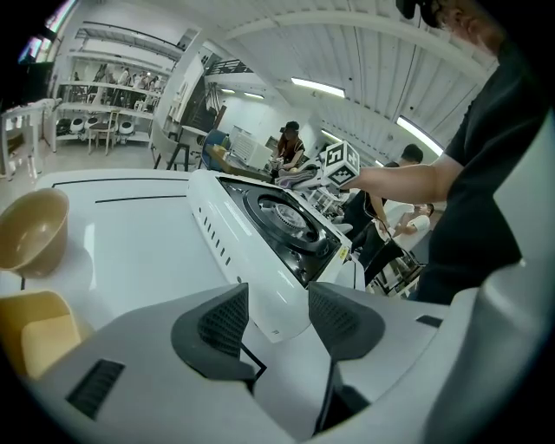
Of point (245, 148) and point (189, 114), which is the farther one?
point (189, 114)

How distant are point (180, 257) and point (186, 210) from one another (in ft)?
0.353

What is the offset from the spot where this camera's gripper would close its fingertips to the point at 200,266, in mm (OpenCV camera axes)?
(-121, 15, 59)

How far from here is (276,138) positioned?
444.4 centimetres

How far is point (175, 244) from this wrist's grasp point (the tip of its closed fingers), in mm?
175

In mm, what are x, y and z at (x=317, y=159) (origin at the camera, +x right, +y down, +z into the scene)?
(116, -178, 360)

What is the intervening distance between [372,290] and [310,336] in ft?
9.557

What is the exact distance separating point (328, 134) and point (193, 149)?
453.6 centimetres

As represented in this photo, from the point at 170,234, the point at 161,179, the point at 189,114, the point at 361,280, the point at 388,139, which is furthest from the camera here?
the point at 388,139

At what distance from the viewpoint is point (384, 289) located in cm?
241.0

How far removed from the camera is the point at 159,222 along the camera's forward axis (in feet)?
0.572

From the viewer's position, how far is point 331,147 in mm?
295

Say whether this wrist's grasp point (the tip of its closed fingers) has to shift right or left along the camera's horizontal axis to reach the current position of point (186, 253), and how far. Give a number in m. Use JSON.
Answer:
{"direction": "left", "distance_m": 0.146}

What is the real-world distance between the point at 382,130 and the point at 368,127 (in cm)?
46.0

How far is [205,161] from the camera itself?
1510 mm

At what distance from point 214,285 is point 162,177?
0.287 meters

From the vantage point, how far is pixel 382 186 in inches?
12.34

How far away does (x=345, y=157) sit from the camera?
251 mm

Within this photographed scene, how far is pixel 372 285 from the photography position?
229.5 cm

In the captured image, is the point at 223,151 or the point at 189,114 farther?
the point at 189,114

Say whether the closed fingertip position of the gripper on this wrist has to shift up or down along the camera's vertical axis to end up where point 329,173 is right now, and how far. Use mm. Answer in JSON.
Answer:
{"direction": "up", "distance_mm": 162}

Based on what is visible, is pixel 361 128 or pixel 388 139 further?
pixel 361 128

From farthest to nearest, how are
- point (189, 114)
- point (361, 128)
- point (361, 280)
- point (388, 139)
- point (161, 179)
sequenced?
point (361, 128), point (388, 139), point (189, 114), point (361, 280), point (161, 179)

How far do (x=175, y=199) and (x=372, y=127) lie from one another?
4460 mm

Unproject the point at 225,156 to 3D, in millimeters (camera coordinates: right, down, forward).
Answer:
(-557, -662, 1234)

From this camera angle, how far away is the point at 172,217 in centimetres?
19.7

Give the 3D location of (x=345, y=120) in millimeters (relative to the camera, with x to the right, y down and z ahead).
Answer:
(2115, -3151, 3272)
